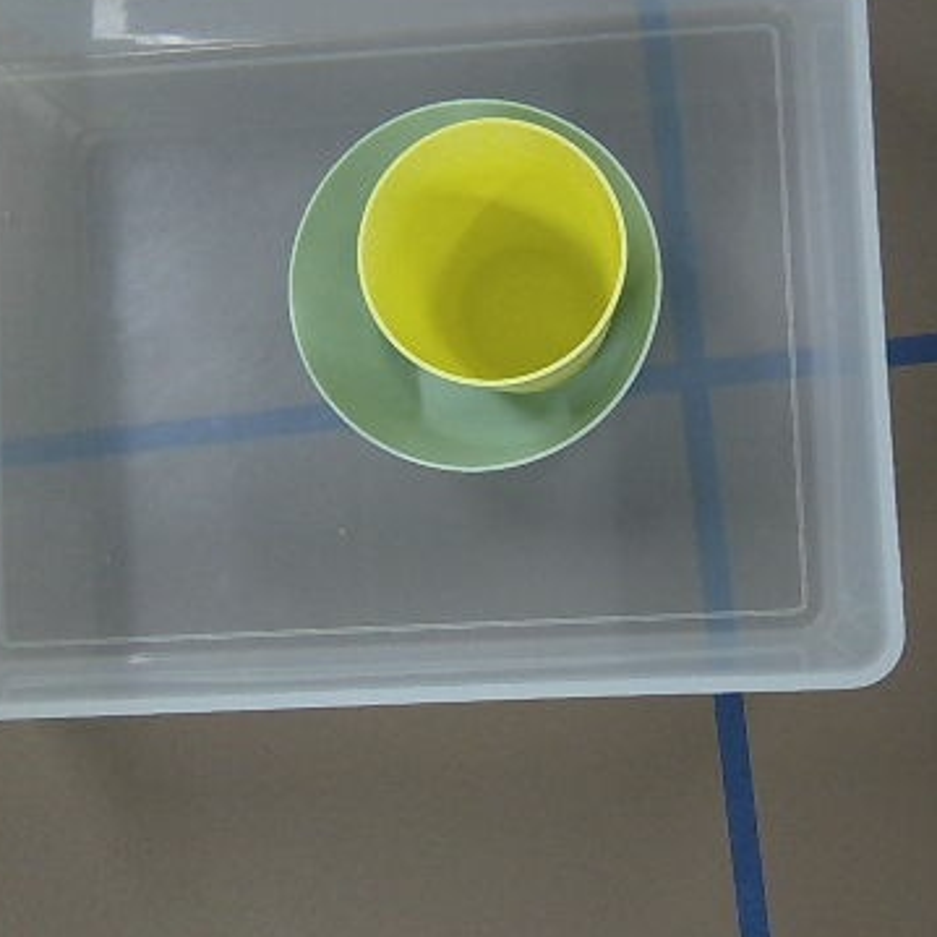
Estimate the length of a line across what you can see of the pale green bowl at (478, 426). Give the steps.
Physical size ≈ 11.8 cm
Opposite edges: (291, 285), (661, 285)
Apparent size = 661 − 291 = 370 px
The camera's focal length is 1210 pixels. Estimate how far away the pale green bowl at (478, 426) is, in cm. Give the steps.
Depth = focal length × physical size / apparent size = 1210 × 11.8 / 370 = 38.6 cm
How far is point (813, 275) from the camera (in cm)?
41.0
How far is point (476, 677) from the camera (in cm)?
34.4
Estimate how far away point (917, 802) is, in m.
0.413
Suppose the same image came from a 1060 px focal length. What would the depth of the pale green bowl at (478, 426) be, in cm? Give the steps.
Depth = focal length × physical size / apparent size = 1060 × 11.8 / 370 = 33.8 cm
